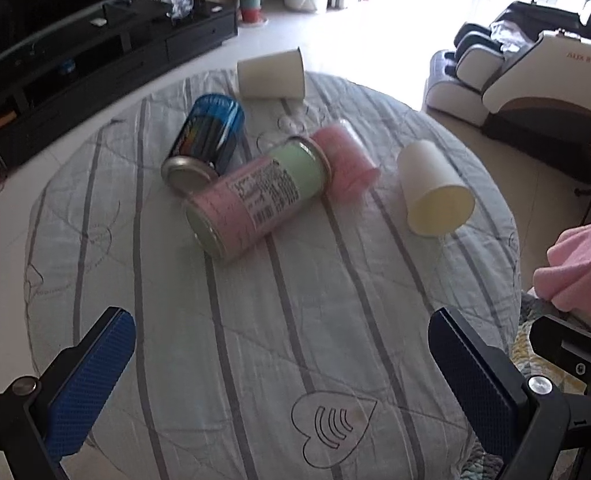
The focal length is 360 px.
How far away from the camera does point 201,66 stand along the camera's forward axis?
5.849 feet

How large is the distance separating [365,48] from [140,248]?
222.2cm

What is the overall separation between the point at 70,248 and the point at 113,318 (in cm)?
28.0

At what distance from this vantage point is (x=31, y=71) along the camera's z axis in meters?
1.076

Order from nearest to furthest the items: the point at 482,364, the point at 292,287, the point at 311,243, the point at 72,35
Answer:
the point at 482,364
the point at 292,287
the point at 311,243
the point at 72,35

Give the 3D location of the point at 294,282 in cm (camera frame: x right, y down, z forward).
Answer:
(0.0, 3.9, 32.0)

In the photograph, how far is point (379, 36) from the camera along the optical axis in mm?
2189

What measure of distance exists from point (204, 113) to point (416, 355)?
317 mm

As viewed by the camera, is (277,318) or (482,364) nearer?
(482,364)

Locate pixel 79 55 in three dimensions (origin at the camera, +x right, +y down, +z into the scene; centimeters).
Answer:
(-108.0, -90.5, 136.1)

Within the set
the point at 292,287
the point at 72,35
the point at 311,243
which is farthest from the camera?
the point at 72,35

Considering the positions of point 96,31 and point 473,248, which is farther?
point 96,31

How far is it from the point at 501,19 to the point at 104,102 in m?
2.265

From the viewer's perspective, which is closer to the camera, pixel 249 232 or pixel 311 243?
pixel 249 232

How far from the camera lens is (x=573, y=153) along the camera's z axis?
4.628ft

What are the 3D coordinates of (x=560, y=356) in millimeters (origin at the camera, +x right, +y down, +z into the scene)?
(109, 51, 111)

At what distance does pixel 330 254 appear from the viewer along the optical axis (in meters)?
0.340

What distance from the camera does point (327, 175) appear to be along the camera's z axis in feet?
1.134

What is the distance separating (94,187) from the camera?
14.17 inches

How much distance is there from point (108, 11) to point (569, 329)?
2.075 meters

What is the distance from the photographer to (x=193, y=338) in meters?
0.282

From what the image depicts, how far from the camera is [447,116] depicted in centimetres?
168.5

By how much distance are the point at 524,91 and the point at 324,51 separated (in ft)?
4.000
